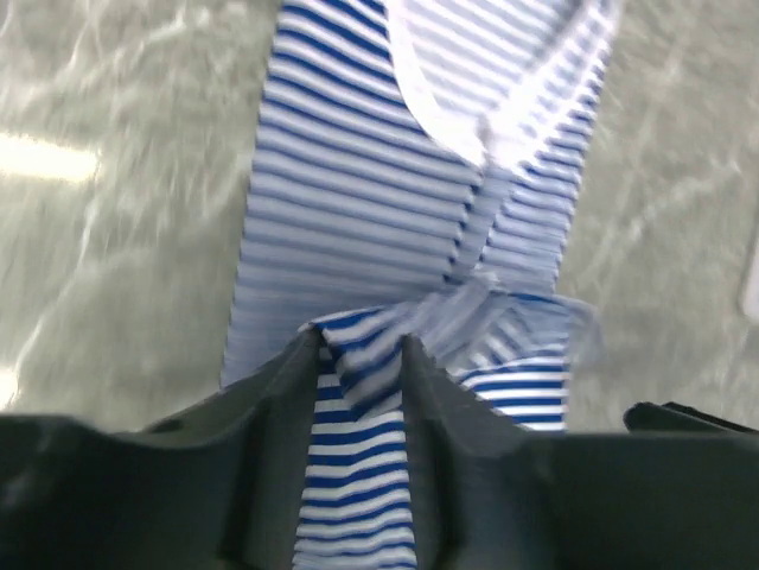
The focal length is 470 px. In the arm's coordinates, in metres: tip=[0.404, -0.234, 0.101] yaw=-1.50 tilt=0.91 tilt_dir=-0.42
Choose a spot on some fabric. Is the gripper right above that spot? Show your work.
Fabric: at (425, 127)
Going straight down, the gripper lands at: (277, 308)
Gap right in the image ~ 0.078 m
Gap up in the image ~ 0.091 m
Image right, in the arm's axes = (cos(yaw), sin(yaw)) = (cos(-1.50), sin(-1.50)) = (0.071, -0.997)
Image up, in the arm's axes = (-sin(yaw), cos(yaw)) = (0.997, 0.071)
Move = gap right * image right + gap up * image up = 0.078 * (0.071, -0.997) + 0.091 * (0.997, 0.071) = (0.096, -0.071) m
Target = tip + move = (0.404, -0.234) + (0.096, -0.071) = (0.500, -0.305) m
Distance to move = sqrt(0.096**2 + (-0.071)**2) = 0.119 m
Lined up (within 0.02 m)? 0.119 >= 0.02, so no
